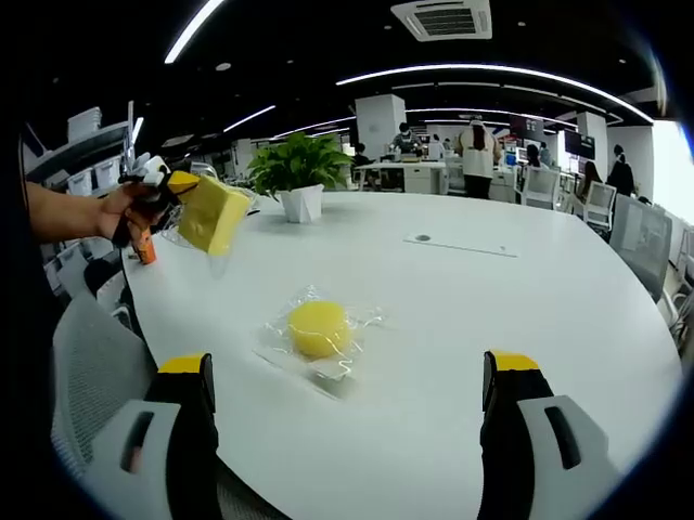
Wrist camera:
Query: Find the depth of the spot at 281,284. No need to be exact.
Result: Approx. 439 millimeters
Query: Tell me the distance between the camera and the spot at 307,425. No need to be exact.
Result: Approx. 181 millimeters
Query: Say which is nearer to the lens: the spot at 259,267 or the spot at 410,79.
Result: The spot at 259,267
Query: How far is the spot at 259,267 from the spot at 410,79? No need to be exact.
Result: Approx. 5378 millimeters
